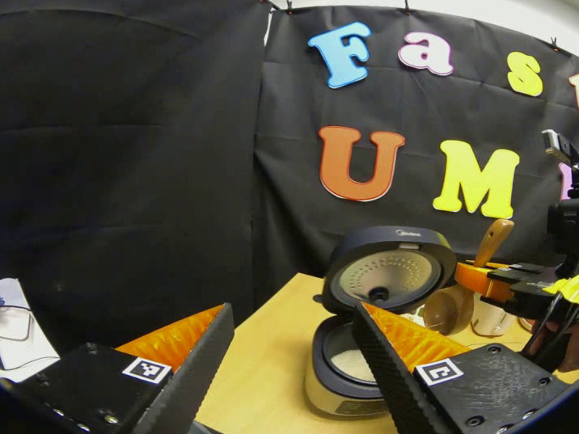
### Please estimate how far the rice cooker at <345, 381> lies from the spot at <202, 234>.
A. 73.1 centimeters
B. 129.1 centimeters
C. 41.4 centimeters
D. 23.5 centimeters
A.

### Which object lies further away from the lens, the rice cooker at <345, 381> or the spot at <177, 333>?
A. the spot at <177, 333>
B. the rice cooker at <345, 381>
B.

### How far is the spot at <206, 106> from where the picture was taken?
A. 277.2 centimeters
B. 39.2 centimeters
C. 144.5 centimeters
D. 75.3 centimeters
D.

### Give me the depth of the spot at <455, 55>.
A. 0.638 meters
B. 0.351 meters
A.

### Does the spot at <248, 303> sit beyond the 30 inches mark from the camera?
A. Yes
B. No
A.

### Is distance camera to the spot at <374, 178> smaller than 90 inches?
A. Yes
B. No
A.

